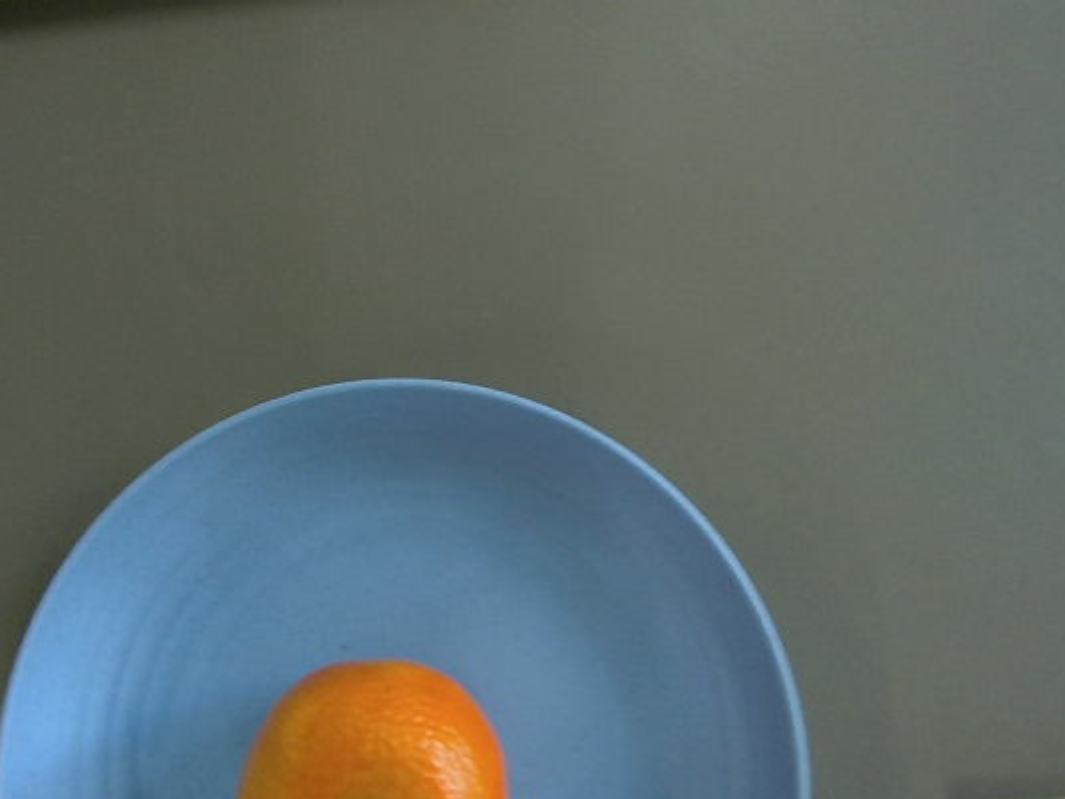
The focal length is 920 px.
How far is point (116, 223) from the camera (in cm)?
30.2
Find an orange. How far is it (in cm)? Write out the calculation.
Pixel: (370, 778)
Edges: (243, 780), (505, 780)
Size in pixels = 505 - 243 = 262 px
Physical size ~ 6.9 cm
Depth = focal length * physical size / size in pixels = 920 * 6.9 / 262 = 24.2 cm
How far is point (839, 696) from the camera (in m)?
0.274
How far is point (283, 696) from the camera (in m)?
0.279
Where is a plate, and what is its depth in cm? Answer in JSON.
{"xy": [632, 605], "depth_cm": 26.9}
